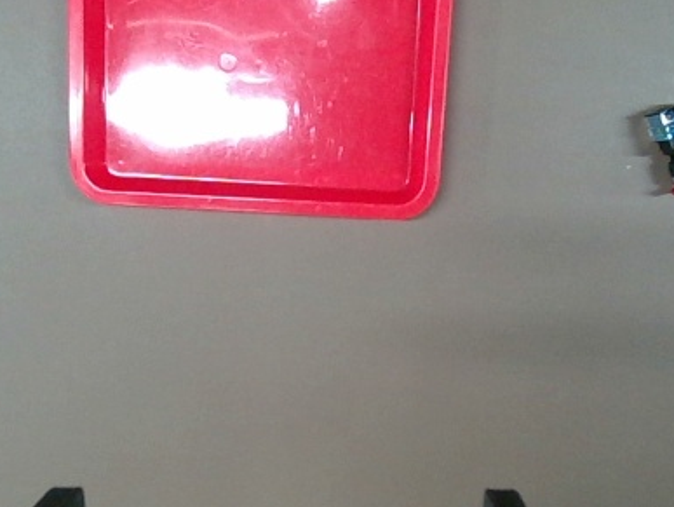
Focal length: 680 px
Measured from the camera, point (429, 18) is 59 centimetres away.
The range from the camera to point (323, 75) is 62 centimetres.
From the lens, point (270, 114) is about 62 centimetres away.
Measured from the camera, point (617, 459) is 66 centimetres away.
